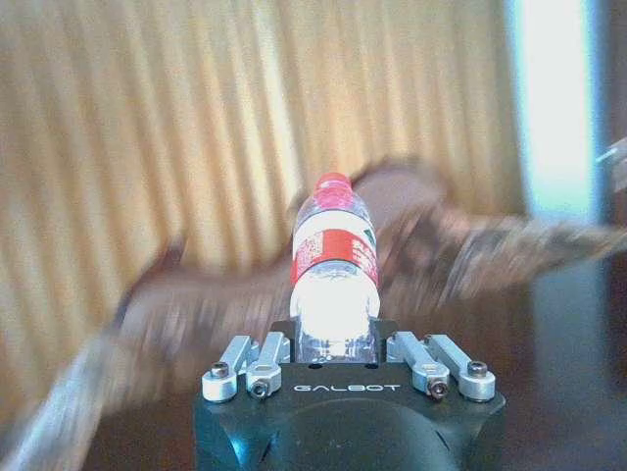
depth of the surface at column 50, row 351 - 1.66 meters
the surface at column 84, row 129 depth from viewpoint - 1.62 meters
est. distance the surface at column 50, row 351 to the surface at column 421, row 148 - 1.96 meters
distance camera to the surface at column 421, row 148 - 1.96 meters
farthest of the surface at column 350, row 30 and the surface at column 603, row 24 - the surface at column 350, row 30
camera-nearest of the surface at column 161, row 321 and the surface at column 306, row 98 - the surface at column 161, row 321
